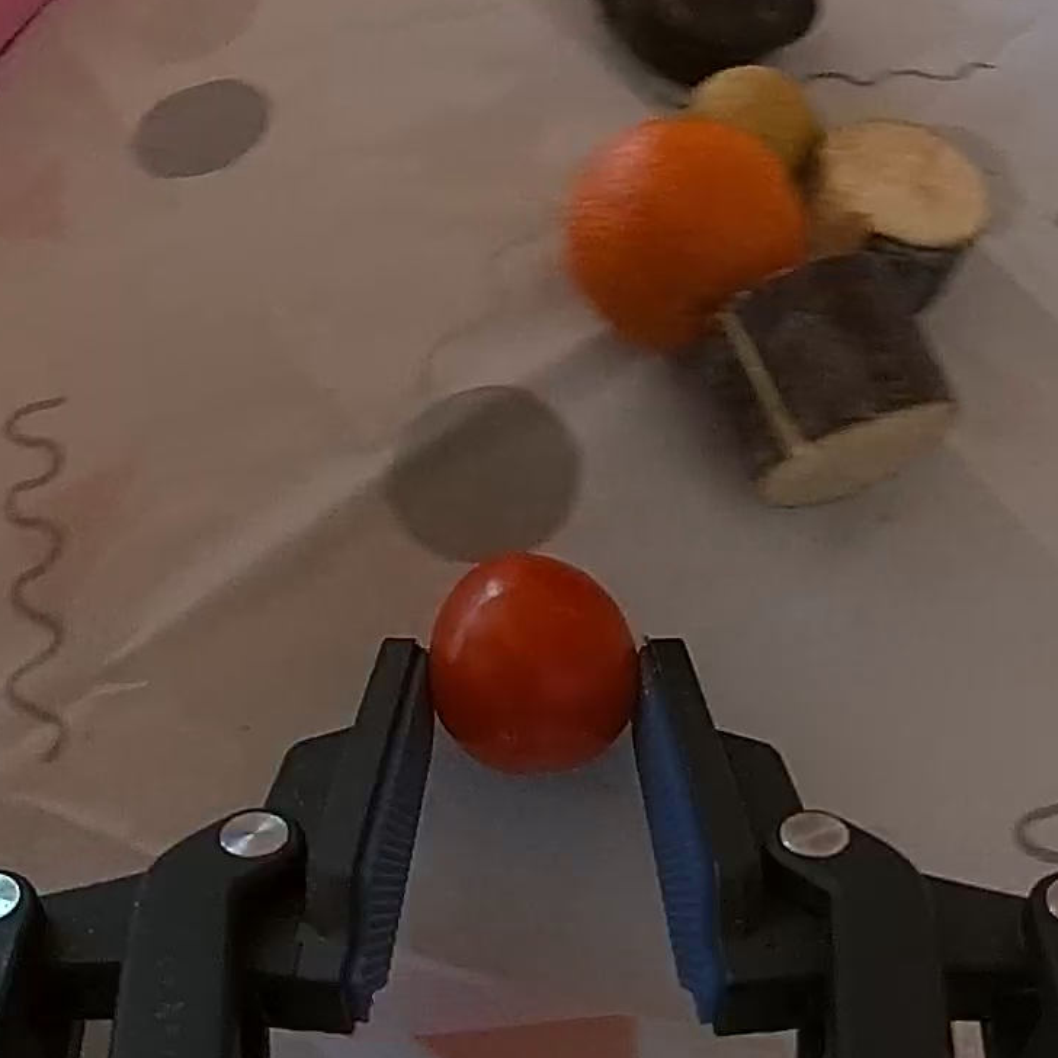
<question>Who's closer to the camera, the orange at (682, 214) or the yellow fruit at (763, 103)?</question>
<answer>Of the two, the orange at (682, 214) and the yellow fruit at (763, 103), the one nearest the camera is the orange.</answer>
<question>What would you say the width of the orange at (682, 214) is?</question>
<answer>The span of the orange at (682, 214) from edge to edge is 4cm.</answer>
<question>I need the width of the red tomato.</question>
<answer>The estimated width of the red tomato is 3cm.</answer>
